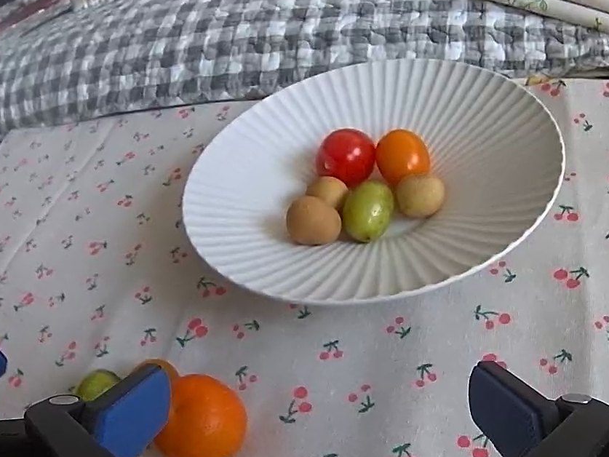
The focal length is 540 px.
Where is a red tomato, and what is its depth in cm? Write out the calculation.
Pixel: (346, 155)
Edge pixels: (320, 145), (373, 166)
Apparent size = √((373 - 320)² + (166 - 145)²) = 57 px
Real size ≈ 3.3 cm
Distance = focal length × real size / apparent size = 540 × 3.3 / 57 = 31.3 cm
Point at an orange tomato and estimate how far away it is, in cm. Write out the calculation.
Pixel: (402, 155)
Edge pixels: (377, 164), (425, 145)
Apparent size = √((425 - 377)² + (164 - 145)²) = 52 px
Real size ≈ 3.0 cm
Distance = focal length × real size / apparent size = 540 × 3.0 / 52 = 31.2 cm
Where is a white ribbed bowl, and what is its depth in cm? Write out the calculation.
Pixel: (495, 145)
Edge pixels: (183, 215), (563, 148)
Apparent size = √((563 - 183)² + (215 - 148)²) = 386 px
Real size ≈ 20.6 cm
Distance = focal length × real size / apparent size = 540 × 20.6 / 386 = 28.8 cm
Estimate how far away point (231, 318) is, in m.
0.284
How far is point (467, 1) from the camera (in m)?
0.397
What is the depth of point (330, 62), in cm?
41.4
